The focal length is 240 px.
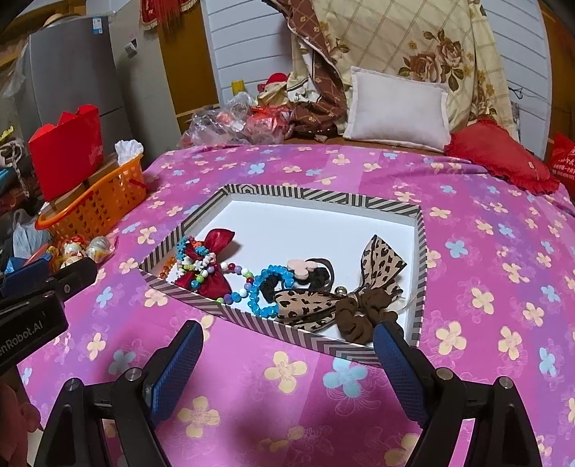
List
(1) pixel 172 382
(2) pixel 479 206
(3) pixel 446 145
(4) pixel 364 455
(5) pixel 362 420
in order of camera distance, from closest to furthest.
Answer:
(1) pixel 172 382
(4) pixel 364 455
(5) pixel 362 420
(2) pixel 479 206
(3) pixel 446 145

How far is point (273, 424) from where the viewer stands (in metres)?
0.150

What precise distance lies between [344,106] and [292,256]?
0.787 meters

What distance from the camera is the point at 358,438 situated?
0.131 meters

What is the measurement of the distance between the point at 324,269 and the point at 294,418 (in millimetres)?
158

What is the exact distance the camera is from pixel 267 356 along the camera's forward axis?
20.4cm

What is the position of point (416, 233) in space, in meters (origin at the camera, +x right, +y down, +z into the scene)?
(0.175, -0.004, 0.296)

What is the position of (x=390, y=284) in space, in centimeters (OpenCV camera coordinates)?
(10.9, 5.2, 23.4)

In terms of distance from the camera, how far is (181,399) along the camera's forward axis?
168 millimetres

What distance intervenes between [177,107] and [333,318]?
59.91 inches

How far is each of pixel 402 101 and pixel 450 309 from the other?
2.777 feet

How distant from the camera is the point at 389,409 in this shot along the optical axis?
145mm

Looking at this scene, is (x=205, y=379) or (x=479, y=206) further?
(x=479, y=206)

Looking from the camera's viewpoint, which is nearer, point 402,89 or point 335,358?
point 335,358

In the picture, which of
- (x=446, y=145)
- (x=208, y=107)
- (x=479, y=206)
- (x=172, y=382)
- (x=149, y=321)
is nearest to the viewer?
(x=172, y=382)

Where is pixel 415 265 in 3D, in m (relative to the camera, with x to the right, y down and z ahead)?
(0.152, 0.035, 0.256)

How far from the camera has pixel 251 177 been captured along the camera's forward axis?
538mm

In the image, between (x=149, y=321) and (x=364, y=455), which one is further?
(x=149, y=321)

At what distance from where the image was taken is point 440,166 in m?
0.458

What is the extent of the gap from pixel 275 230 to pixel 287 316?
0.566 feet

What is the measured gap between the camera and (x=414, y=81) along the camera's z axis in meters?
0.763

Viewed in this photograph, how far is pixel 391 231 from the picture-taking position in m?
0.324

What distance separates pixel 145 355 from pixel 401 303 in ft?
0.941
